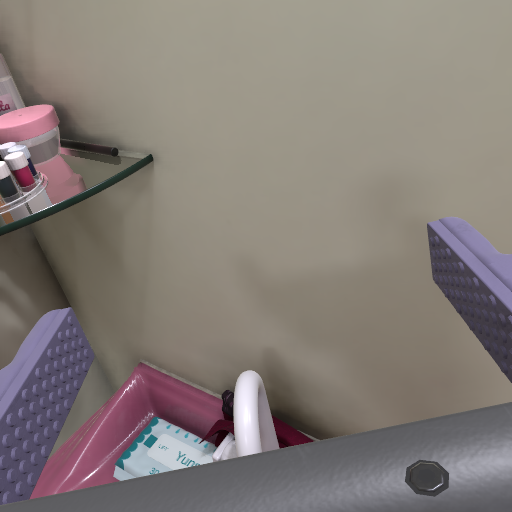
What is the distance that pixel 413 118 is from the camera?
244mm

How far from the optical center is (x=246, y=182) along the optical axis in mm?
335

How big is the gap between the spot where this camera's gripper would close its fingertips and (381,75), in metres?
0.149

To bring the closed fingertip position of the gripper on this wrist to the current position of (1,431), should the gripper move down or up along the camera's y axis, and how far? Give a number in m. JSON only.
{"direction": "down", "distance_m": 0.027}

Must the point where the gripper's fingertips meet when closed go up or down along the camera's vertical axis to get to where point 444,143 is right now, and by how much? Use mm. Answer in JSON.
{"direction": "up", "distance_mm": 68}

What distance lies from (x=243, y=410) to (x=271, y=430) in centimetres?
9.1

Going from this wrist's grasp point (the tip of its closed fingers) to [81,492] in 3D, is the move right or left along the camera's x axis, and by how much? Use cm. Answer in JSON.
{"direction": "left", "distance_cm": 2.2}

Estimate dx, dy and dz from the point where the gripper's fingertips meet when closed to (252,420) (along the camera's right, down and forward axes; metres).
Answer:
(-0.001, 0.096, 0.165)

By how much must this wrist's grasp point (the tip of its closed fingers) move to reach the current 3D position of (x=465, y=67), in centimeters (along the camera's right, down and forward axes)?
(9.5, -9.6, 6.6)

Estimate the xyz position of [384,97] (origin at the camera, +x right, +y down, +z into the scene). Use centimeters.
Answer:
(6.5, -8.0, 24.7)

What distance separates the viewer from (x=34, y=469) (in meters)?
0.116

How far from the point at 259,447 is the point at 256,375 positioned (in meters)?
0.053

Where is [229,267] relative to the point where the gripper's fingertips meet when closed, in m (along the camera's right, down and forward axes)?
(-0.020, -0.002, 0.248)

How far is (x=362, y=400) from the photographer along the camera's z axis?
1.314ft

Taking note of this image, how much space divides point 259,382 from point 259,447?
1.94 inches

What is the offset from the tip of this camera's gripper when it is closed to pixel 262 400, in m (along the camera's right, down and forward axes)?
(0.006, 0.100, 0.223)

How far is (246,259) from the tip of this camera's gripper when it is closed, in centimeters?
23.0

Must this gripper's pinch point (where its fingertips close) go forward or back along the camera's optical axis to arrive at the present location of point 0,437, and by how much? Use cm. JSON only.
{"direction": "back", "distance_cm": 4.5}

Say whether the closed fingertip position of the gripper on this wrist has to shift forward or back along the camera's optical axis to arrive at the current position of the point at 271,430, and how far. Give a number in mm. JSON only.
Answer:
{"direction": "forward", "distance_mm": 246}

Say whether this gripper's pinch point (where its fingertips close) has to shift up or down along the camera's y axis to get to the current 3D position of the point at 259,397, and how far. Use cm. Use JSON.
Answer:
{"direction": "down", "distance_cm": 9.7}
